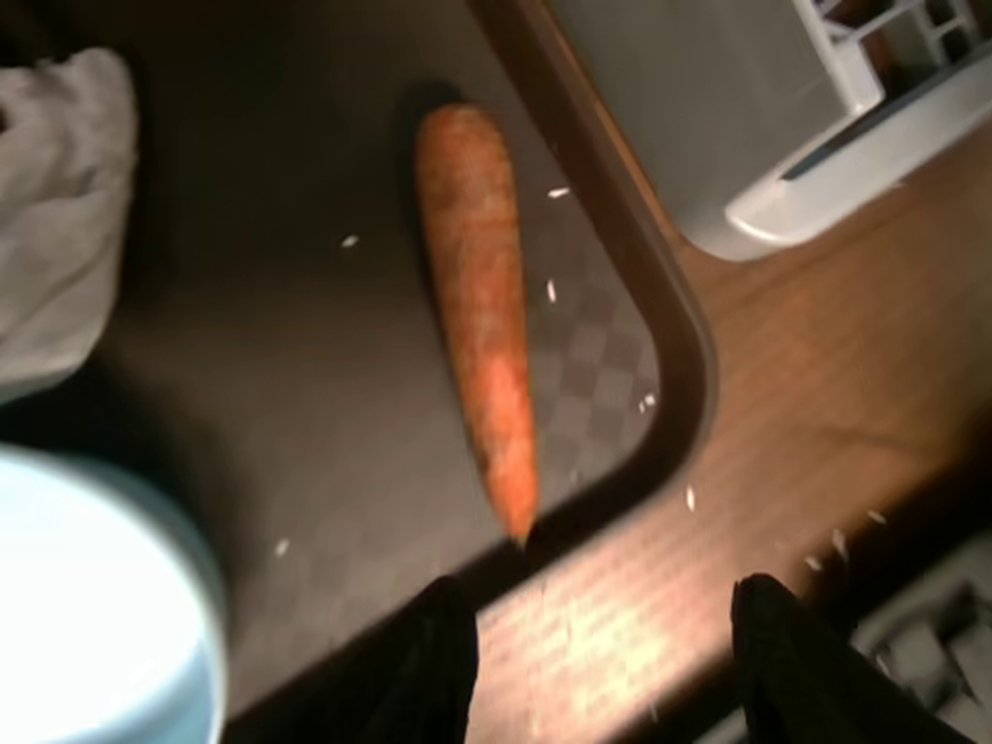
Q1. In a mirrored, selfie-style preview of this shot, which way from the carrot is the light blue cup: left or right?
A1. right

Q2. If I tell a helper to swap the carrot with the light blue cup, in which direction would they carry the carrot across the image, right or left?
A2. left

